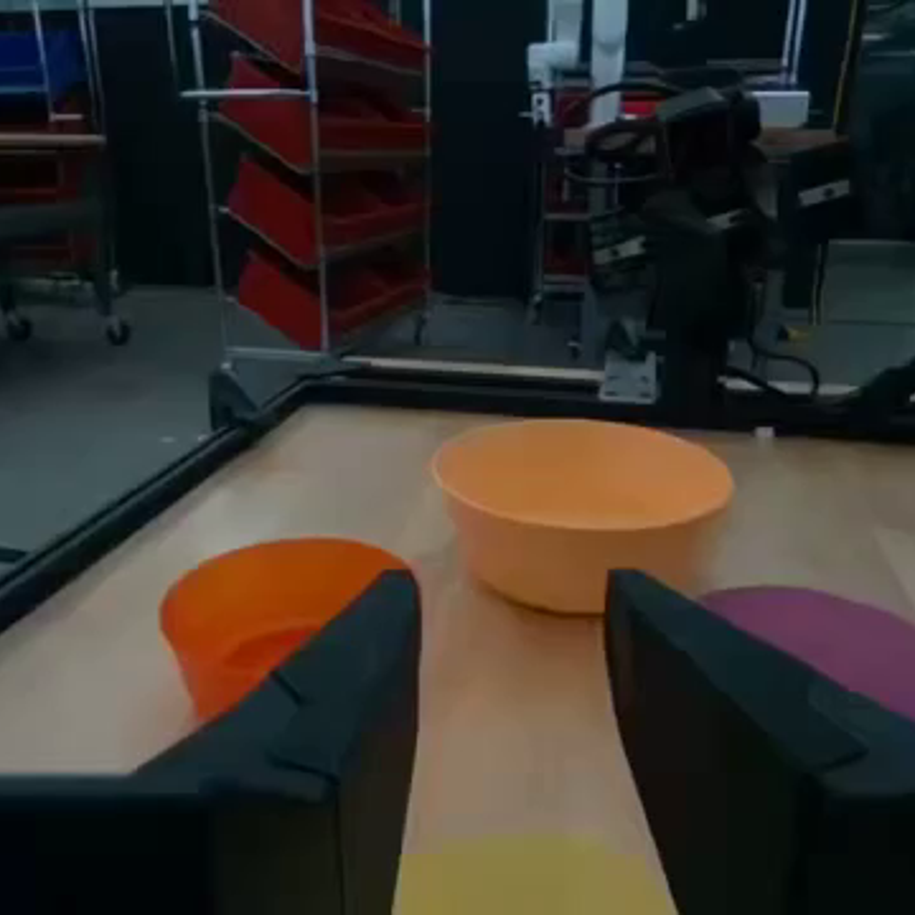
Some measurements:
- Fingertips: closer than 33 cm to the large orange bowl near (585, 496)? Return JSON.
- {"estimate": false}
